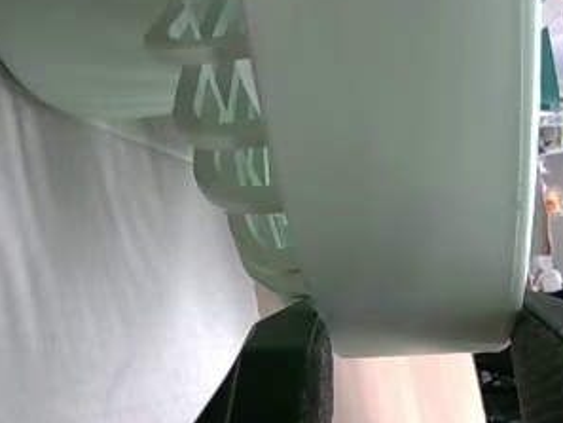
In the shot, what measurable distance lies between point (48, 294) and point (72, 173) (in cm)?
2.5

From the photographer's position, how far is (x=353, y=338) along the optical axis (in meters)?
0.089

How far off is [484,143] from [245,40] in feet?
0.081

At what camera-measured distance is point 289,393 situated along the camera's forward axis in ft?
0.225

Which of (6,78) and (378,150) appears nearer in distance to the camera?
(378,150)

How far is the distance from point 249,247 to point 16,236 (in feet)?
0.147

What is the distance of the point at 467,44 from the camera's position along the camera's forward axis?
0.067m

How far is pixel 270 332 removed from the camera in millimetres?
81

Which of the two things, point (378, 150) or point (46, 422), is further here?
point (46, 422)

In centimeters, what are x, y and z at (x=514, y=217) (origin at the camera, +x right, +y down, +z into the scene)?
(2.4, 0.1, 7.5)

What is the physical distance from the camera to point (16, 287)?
0.404ft

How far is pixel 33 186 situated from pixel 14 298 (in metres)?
0.020

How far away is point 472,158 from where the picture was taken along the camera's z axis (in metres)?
0.071

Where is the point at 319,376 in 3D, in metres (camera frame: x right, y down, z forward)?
(0.004, 0.017, 0.075)

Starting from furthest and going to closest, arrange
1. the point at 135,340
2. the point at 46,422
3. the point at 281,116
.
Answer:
the point at 135,340 → the point at 46,422 → the point at 281,116

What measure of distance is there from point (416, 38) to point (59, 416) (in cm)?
9.1

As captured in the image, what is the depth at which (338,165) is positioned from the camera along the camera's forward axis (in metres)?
0.074

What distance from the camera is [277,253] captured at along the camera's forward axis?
0.312 feet

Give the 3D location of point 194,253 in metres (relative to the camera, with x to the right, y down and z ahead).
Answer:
(-0.020, 0.011, 0.183)

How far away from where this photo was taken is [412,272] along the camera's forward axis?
0.264 feet

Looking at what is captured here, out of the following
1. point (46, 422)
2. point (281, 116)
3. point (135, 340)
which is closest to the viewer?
point (281, 116)

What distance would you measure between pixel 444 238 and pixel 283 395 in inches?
0.94
